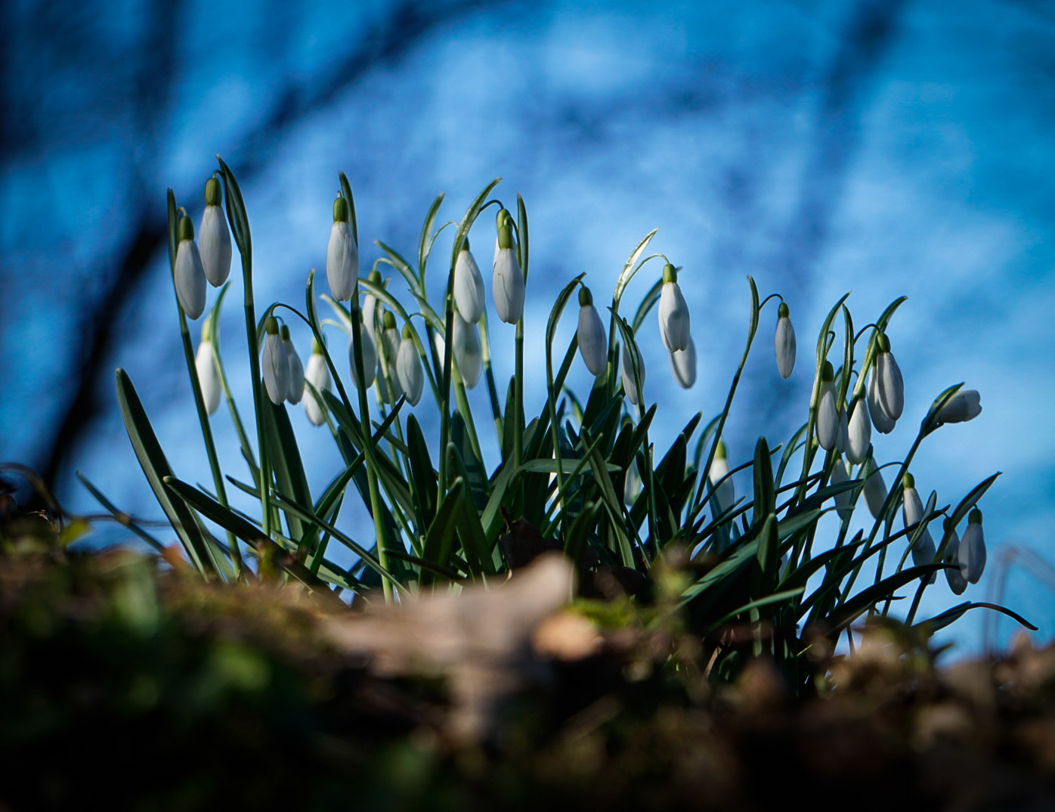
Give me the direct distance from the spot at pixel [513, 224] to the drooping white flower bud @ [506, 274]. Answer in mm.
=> 18 mm
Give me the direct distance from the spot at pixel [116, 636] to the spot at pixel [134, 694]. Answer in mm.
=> 7 mm
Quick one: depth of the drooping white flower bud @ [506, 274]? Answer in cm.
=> 29.6 cm
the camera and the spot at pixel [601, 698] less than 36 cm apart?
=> yes
